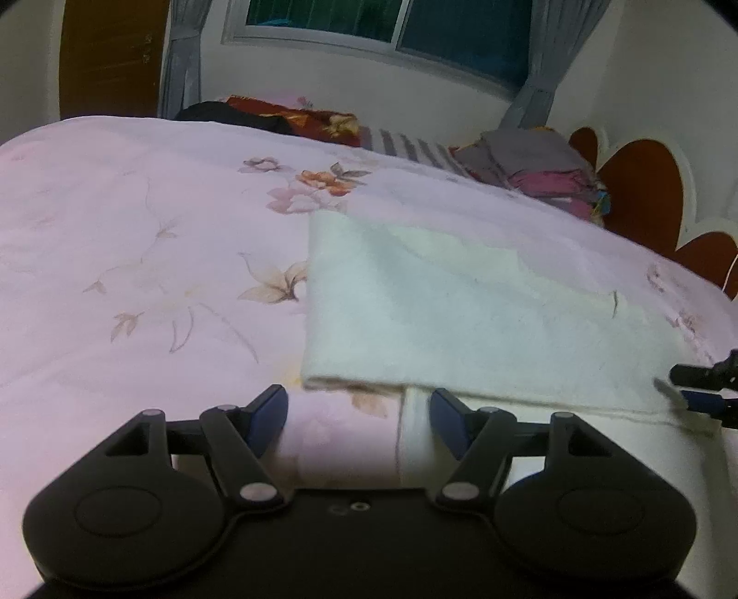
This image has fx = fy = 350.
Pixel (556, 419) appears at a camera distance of 91 mm.
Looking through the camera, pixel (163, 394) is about 132 mm away.
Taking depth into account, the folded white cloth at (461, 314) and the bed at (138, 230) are 231 mm apart.
